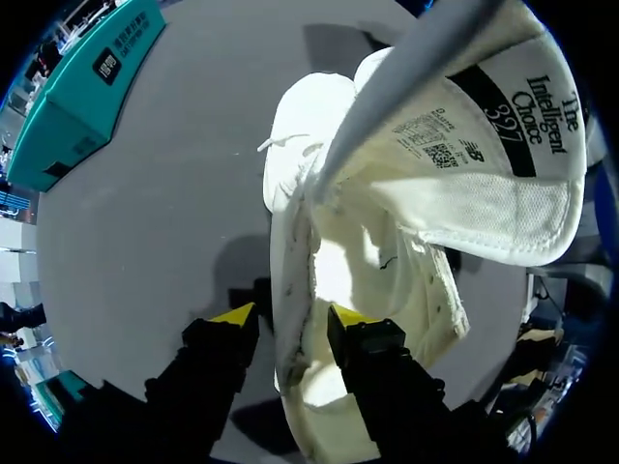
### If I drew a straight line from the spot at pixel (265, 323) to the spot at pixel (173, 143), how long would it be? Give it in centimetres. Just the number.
20.1

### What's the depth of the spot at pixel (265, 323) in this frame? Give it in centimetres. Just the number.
16.0

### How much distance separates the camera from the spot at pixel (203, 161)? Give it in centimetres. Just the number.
17.0

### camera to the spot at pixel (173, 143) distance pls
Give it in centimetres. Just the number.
17.1

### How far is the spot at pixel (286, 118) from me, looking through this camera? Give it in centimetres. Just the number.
17.3

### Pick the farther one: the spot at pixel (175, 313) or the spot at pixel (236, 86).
spot at pixel (236, 86)

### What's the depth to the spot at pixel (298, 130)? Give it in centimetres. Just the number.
16.9

